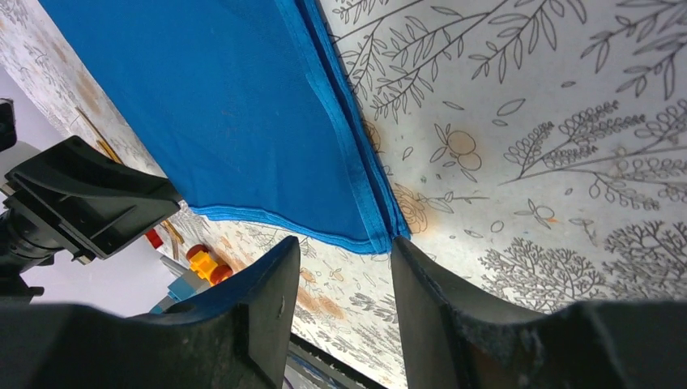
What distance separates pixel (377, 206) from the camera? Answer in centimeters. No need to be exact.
~16 centimeters
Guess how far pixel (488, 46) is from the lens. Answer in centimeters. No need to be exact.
~10 centimeters
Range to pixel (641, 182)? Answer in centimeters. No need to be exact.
~9 centimeters
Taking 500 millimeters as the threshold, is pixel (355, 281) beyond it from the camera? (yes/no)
no
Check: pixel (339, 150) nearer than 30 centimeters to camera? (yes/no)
yes
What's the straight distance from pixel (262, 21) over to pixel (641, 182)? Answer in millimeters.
~143 millimeters
